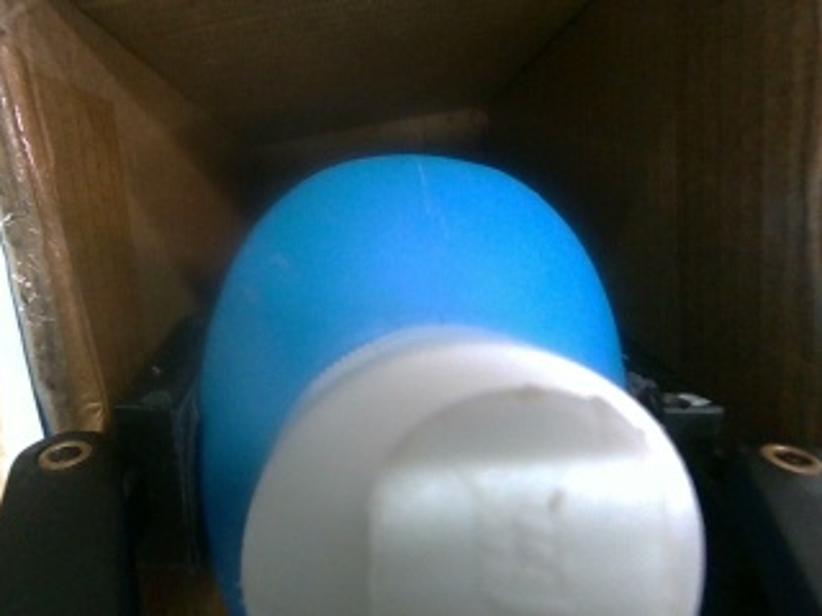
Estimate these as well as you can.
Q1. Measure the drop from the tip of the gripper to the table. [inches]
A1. 4.7 inches

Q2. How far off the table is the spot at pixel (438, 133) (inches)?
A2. 0.6 inches

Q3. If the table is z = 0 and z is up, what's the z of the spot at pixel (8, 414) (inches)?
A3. 0.0 inches

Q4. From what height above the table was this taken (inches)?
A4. 9.1 inches

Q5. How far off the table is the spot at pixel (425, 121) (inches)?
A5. 0.7 inches

